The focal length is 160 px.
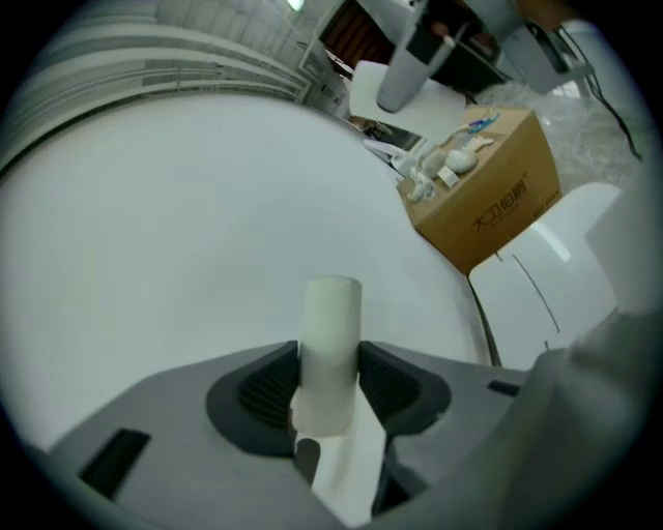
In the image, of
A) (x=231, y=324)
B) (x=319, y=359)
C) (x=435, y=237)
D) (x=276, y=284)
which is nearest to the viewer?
(x=319, y=359)

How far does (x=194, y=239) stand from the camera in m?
0.199

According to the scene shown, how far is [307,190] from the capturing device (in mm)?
404

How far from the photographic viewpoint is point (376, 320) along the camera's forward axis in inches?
11.27

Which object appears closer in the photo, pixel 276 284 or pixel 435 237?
pixel 276 284

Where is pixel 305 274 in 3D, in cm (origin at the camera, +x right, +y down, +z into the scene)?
(-4.6, 1.7, 26.6)

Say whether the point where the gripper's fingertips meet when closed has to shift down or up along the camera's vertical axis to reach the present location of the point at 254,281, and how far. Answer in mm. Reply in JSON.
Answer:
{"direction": "up", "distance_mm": 29}

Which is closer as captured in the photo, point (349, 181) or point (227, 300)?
point (227, 300)

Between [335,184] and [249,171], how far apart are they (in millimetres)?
275

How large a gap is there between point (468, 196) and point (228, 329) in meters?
0.810

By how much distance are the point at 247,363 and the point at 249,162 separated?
48.9 cm

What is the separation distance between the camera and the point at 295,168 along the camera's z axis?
0.447 meters

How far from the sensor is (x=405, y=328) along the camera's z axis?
31.0 centimetres

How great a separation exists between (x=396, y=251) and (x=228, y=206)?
17.70 inches

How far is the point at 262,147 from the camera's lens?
0.437 m

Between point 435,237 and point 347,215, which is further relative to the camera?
point 435,237

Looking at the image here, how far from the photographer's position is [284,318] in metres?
0.211

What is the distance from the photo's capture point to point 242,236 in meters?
0.246

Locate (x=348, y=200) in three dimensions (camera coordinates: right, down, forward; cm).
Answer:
(5.5, -21.0, 48.2)

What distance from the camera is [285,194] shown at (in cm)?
35.8

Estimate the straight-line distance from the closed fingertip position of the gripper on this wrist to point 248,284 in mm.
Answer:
166

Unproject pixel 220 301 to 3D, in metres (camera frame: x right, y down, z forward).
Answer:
(-0.148, 0.049, 0.179)

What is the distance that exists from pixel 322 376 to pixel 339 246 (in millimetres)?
275

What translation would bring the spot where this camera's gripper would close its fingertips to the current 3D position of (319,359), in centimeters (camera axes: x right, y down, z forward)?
(-1.7, 1.4, -0.9)

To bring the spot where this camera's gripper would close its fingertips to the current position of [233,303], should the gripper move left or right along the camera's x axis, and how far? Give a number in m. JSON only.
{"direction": "left", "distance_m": 0.140}

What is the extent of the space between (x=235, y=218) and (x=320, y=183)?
302 millimetres

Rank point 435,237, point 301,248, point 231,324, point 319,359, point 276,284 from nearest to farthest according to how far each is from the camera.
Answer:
point 319,359 → point 231,324 → point 276,284 → point 301,248 → point 435,237
